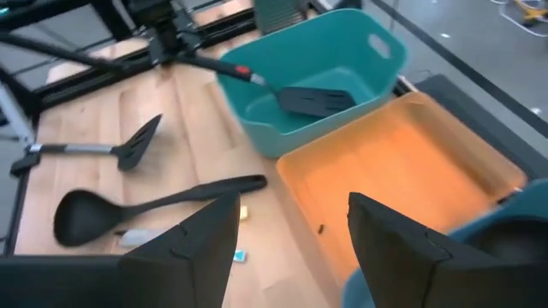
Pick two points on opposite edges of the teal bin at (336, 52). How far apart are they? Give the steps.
Real size ≈ 29.1 cm
Edges: (234, 113), (392, 36)
Size in the image = sqrt((392 - 234)^2 + (113 - 36)^2) = 176 px
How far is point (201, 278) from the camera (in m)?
0.07
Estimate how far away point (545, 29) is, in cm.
167.4
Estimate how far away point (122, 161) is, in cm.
51.8
